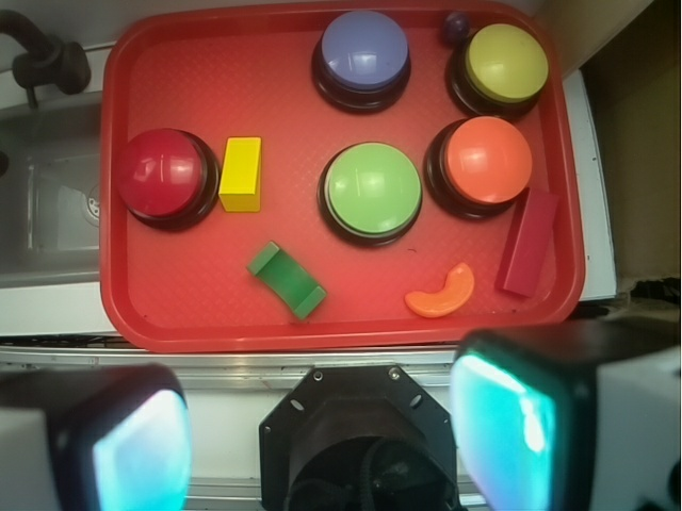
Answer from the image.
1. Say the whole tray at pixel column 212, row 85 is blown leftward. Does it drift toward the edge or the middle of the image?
The edge
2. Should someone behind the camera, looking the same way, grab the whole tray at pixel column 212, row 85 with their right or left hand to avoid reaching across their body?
Left
